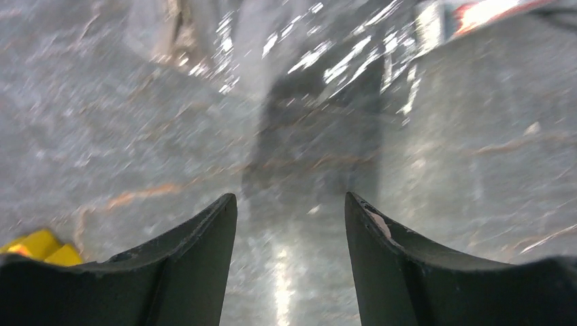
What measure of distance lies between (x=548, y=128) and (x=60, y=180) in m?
0.264

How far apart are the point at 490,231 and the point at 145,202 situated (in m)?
0.193

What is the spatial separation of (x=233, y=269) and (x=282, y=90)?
119mm

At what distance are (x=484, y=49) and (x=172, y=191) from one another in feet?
0.556

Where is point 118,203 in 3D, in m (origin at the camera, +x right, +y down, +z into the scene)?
(-0.109, 0.025, 0.182)

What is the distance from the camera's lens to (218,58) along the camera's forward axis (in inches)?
5.31

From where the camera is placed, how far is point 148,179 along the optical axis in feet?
0.562

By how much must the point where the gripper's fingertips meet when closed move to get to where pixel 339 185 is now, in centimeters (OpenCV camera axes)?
(2.6, -0.7, 0.3)

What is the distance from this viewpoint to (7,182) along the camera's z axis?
0.627 feet

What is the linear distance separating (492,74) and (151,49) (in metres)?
0.153

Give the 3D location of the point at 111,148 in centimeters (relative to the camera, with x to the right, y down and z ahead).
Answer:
(-10.4, -0.9, 16.7)

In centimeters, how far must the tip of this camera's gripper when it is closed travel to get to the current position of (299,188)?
1.1

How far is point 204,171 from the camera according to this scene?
0.534 feet

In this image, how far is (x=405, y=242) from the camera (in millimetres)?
85

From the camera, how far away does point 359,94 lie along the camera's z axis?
0.435ft

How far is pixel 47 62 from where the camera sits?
0.152 meters

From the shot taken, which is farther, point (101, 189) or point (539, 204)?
point (101, 189)

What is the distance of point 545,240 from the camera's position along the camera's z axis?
0.478 feet

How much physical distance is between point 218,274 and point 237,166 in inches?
2.40

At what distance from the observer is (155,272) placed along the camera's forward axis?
0.062m

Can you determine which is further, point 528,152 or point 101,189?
point 101,189

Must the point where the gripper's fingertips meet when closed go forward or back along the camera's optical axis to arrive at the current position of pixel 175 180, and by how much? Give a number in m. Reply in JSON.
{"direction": "forward", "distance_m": 0.019}

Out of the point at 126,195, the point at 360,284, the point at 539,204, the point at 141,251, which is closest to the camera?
the point at 141,251

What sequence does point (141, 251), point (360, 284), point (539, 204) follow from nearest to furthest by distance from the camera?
point (141, 251)
point (360, 284)
point (539, 204)

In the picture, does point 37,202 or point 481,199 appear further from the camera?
point 37,202

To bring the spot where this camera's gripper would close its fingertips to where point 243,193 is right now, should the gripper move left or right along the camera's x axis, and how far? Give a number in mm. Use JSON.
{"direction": "left", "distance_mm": 26}

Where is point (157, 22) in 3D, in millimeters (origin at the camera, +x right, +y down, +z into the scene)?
(-62, -65, 133)
